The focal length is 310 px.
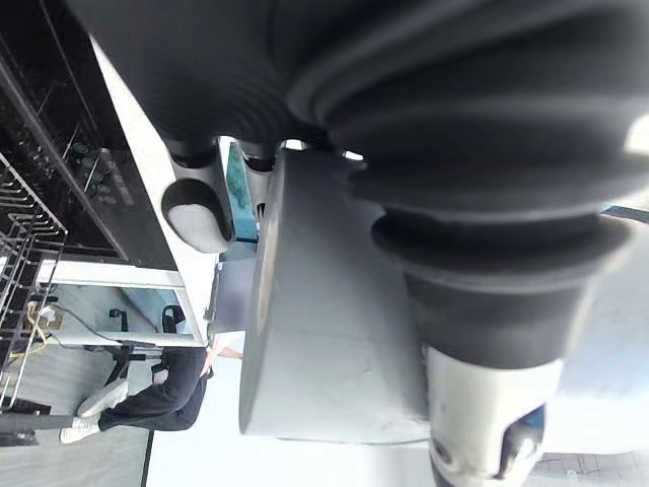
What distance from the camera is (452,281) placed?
5.8 cm

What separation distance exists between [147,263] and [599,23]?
732 mm

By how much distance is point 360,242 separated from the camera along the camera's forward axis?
8.3 cm

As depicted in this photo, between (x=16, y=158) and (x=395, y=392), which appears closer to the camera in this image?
(x=395, y=392)

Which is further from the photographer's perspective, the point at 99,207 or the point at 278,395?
the point at 99,207

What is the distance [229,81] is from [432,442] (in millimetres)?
100

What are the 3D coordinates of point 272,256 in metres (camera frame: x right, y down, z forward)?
(-0.016, 0.001, 0.084)

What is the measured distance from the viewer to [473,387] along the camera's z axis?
0.07 meters

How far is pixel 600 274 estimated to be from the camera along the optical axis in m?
0.05

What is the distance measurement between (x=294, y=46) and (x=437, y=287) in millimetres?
52

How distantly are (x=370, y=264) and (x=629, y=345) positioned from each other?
80 mm

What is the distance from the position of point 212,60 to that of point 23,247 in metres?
0.74

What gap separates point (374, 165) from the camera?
61mm

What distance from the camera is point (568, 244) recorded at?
0.176 ft

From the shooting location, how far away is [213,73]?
6.3cm

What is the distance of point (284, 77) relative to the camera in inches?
2.37

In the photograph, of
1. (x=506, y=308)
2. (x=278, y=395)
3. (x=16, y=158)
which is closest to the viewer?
(x=506, y=308)

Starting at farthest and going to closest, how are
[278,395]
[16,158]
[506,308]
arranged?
[16,158] > [278,395] > [506,308]

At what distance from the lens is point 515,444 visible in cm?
6.9

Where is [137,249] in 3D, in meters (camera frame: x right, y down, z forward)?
(-0.375, -0.005, 0.591)

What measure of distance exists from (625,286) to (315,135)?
100mm

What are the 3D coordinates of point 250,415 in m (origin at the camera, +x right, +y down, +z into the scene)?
(-0.022, 0.044, 0.083)

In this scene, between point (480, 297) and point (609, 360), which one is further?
point (609, 360)
